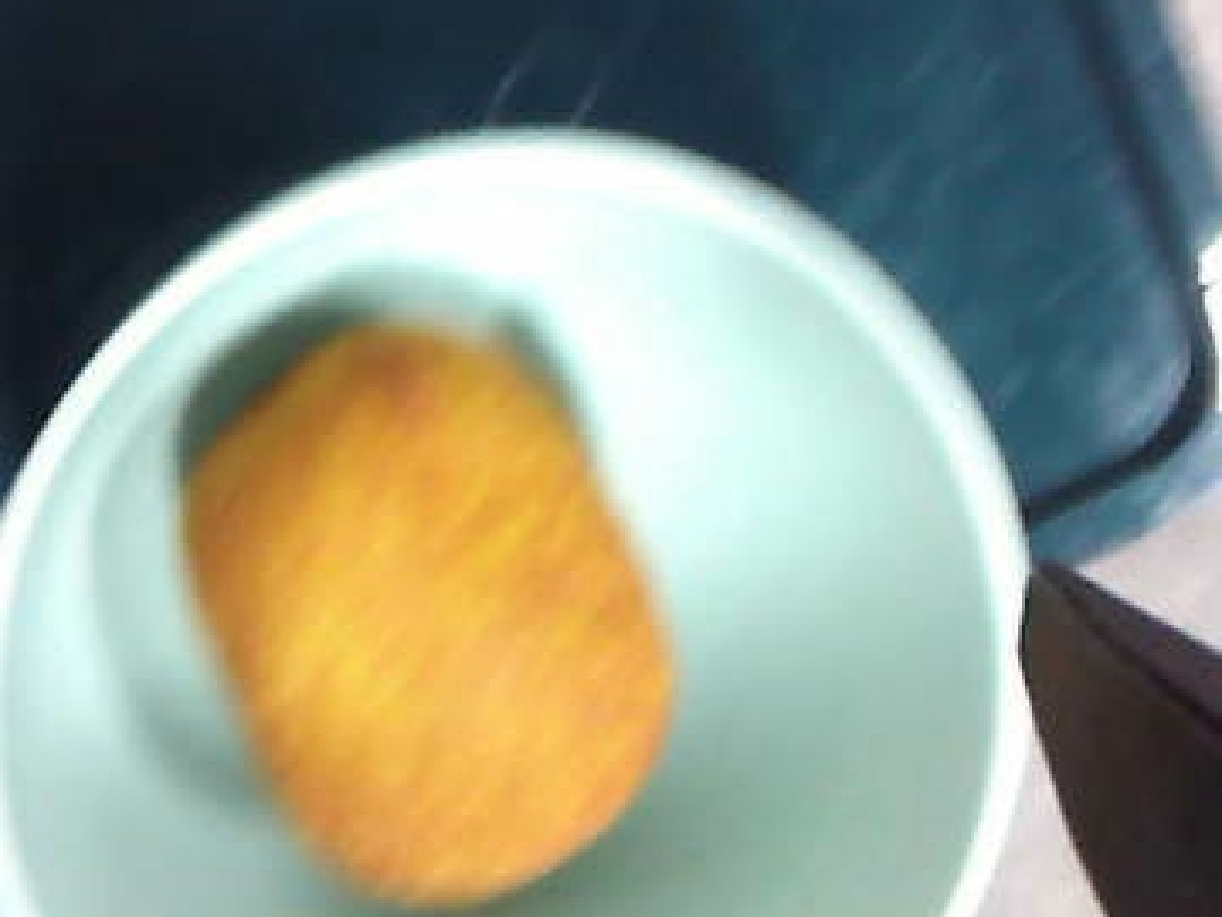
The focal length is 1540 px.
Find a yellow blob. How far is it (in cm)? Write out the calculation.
Position in the image: (415, 575)
Opposite edges: (312, 354), (542, 872)
Size in the image = √((542 − 312)² + (872 − 354)²) = 567 px
True size ≈ 7.1 cm
Depth = focal length × true size ÷ size in the image = 1540 × 7.1 ÷ 567 = 19.3 cm
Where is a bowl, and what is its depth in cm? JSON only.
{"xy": [785, 429], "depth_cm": 19.9}
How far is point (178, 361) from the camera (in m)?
0.190
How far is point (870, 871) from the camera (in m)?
0.190
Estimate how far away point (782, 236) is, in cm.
18.1
